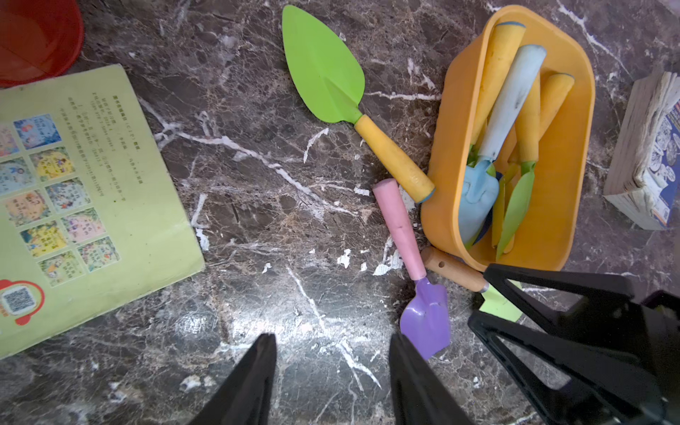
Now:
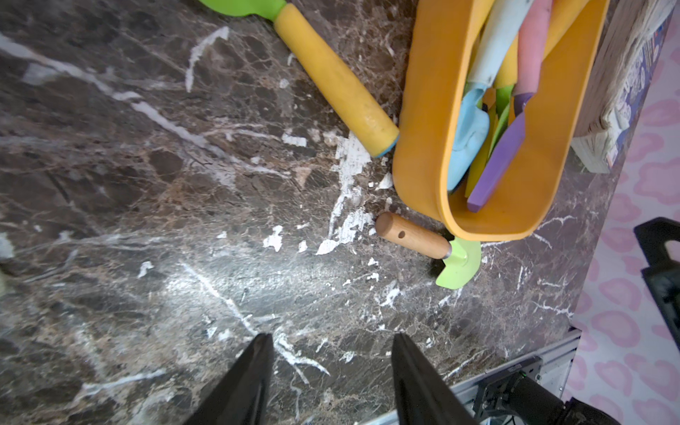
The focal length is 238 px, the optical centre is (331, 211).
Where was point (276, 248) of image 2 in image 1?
[345, 265]
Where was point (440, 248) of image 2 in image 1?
[477, 281]
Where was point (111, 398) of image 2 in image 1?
[232, 358]
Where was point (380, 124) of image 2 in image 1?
[421, 180]
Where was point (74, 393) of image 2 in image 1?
[215, 347]
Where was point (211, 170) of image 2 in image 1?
[311, 208]
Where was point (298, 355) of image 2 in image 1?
[355, 360]
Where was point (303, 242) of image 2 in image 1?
[364, 264]
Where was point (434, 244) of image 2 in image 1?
[471, 277]
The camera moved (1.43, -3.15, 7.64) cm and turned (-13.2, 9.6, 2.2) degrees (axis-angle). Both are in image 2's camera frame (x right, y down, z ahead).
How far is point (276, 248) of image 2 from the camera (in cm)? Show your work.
Same point in image 1: (345, 265)
Lens distortion: small
With the camera's turn undone = (345, 265) rotated by (13.2, -9.6, -2.2) degrees = (306, 209)
Shift in y = 209 - 248 = -39 px
Pixels from centre = 209 - 211 = -2 px
Depth = (focal length * move down - pixels from centre * move ahead) / shift = (238 * (-3.15) - (-2) * 7.64) / (-39) = (-749.7 - (-15.28)) / (-39) = -734.42 / (-39) = 18.8 cm
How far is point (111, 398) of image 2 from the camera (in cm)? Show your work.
Same point in image 1: (232, 358)
Lens distortion: small, but non-square pixels can throw off triangulation
Depth ≈ 15.2 cm
